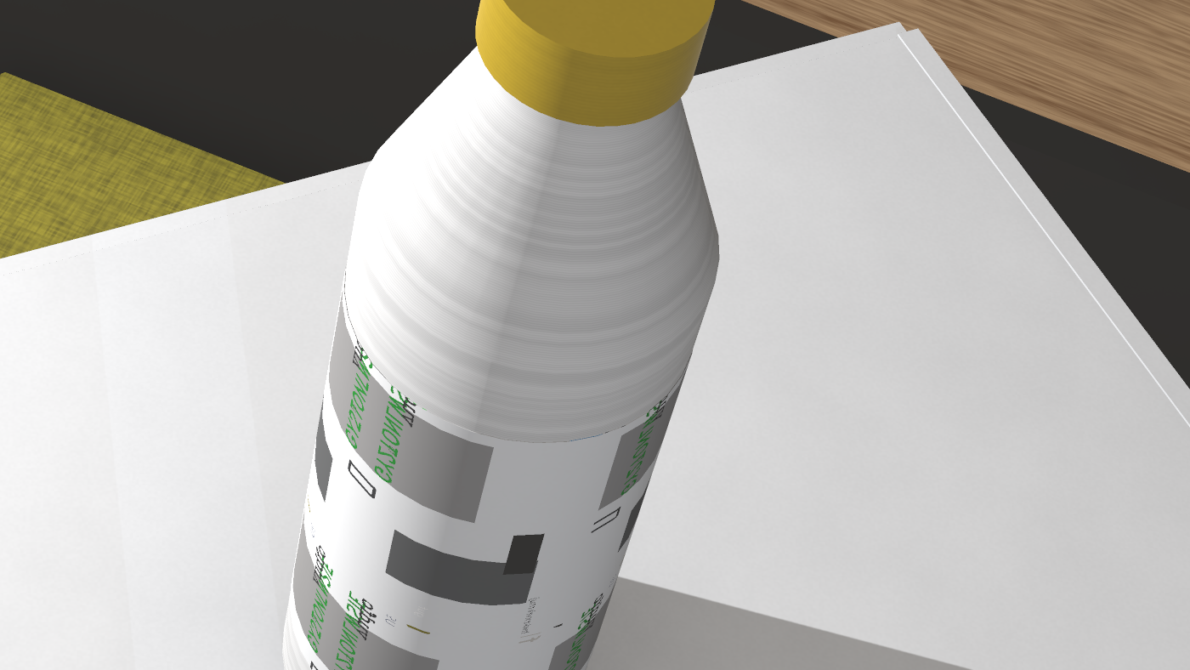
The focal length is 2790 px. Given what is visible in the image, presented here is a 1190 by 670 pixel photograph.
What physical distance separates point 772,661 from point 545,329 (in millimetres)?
140

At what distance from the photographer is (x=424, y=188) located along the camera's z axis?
383mm

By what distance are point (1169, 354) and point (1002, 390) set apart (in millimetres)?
619

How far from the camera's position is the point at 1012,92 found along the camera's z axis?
2.593 meters

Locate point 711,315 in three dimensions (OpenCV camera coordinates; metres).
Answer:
(0.023, -0.004, 0.552)

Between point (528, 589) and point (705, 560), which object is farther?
point (705, 560)

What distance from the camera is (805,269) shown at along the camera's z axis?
1.850ft

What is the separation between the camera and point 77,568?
489 mm

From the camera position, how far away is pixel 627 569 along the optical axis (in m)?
0.510

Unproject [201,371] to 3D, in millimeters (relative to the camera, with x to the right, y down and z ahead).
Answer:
(-73, 7, 521)

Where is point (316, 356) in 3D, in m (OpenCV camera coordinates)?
(-0.053, 0.004, 0.528)

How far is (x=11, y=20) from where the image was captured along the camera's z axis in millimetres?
1249

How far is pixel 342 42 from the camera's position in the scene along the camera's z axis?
3.895 feet

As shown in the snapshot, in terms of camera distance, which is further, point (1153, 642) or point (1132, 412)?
point (1132, 412)

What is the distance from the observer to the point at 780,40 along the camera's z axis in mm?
1111

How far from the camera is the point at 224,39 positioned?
1211 mm

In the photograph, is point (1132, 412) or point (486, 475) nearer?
point (486, 475)

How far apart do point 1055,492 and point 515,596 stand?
0.489 ft

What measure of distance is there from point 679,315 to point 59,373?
0.165 metres

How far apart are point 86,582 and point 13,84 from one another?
82.0 cm

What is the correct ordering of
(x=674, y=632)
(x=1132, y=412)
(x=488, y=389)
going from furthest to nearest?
(x=1132, y=412) > (x=674, y=632) > (x=488, y=389)

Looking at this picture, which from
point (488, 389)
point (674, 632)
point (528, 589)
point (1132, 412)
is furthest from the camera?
point (1132, 412)

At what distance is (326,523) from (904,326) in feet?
0.532
